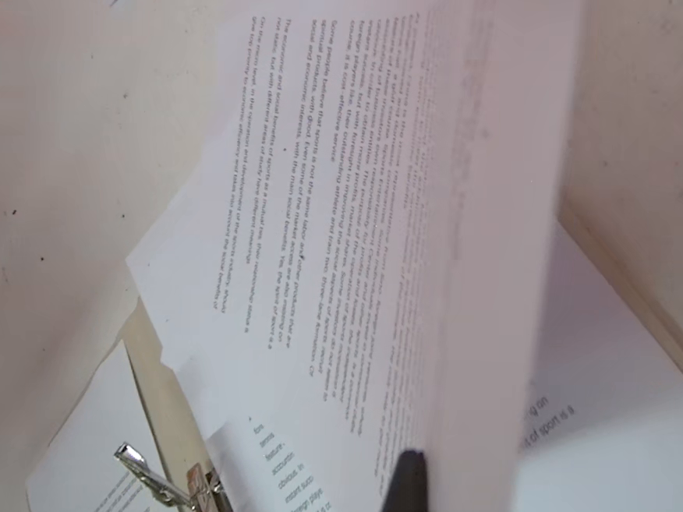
Who's closer to the camera, the point at (41,81) or the point at (393,55)? Answer: point at (393,55)
Hey, which is nearer the camera, the point at (378,192) or the point at (585,353)? Answer: point at (585,353)
Please verify whether the lens is less than 20 cm from the point at (677,116). Answer: Yes.
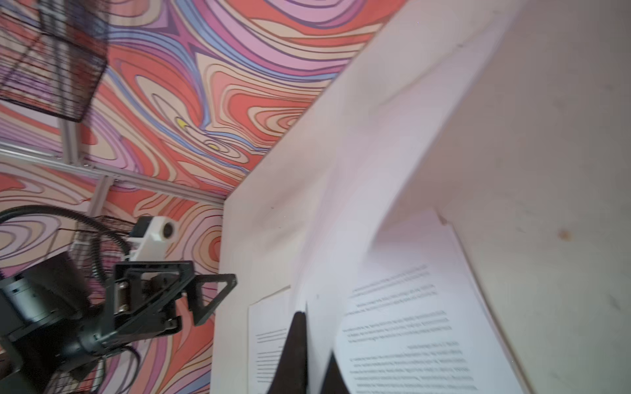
Who's closer to the camera, the point at (58,132) or the point at (528,301)? Answer: point at (528,301)
Hey, which is nearer the camera, the point at (518,244) or the point at (107,37)? Answer: point at (518,244)
Please verify whether the lens is less than 40 cm from the point at (530,356). Answer: Yes.
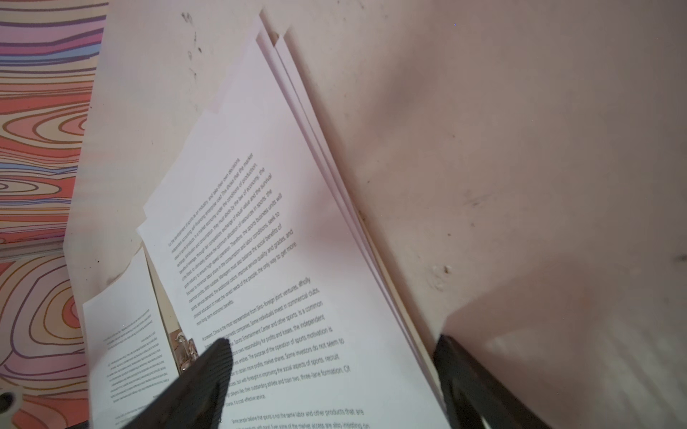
Who's closer to the camera, the point at (81,133) or the point at (222,225)? Answer: point at (222,225)
Hey, which is nearer the camera, the point at (377,69) or the point at (550,374)? Answer: point at (550,374)
Please verify whether the lens is less than 17 cm from the point at (175,333). Answer: No.
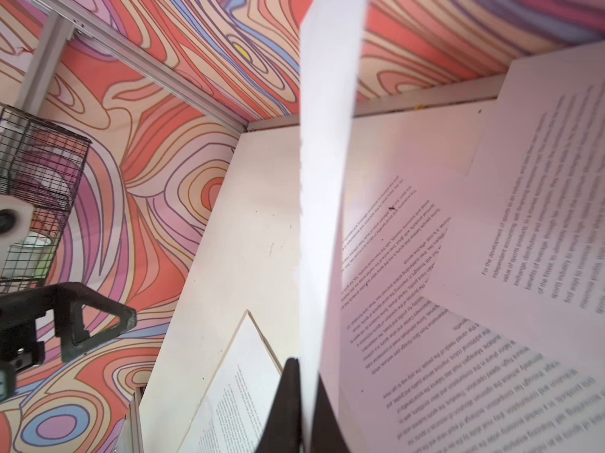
Who's closer to the camera, the point at (70,378) or the point at (12,54)? Answer: point at (12,54)
Hey, which is nearer the camera, the point at (467,145) or the point at (245,358)? Answer: point at (467,145)
Please verify whether the lens is less than 20 cm from the point at (34,56). Answer: No.
